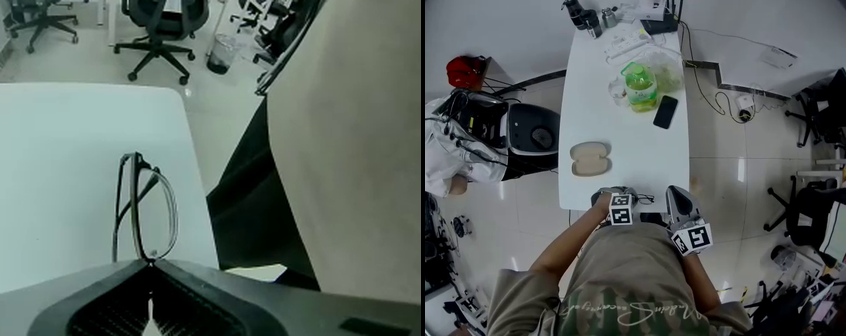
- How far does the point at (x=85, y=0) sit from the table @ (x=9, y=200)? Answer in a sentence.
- Taking depth into account, the table @ (x=9, y=200) and the point at (x=85, y=0) are 2.86 meters apart.
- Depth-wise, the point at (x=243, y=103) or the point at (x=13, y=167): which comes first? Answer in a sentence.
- The nearer to the camera, of the point at (x=243, y=103) and the point at (x=13, y=167), is the point at (x=13, y=167).
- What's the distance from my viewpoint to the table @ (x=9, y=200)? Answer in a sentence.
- In this image, the depth of the table @ (x=9, y=200) is roughly 0.13 meters.
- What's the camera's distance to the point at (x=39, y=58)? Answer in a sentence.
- The depth of the point at (x=39, y=58) is 1.18 meters.
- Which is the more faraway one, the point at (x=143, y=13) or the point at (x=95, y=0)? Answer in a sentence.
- As for the point at (x=143, y=13) and the point at (x=95, y=0), the farther away is the point at (x=95, y=0).
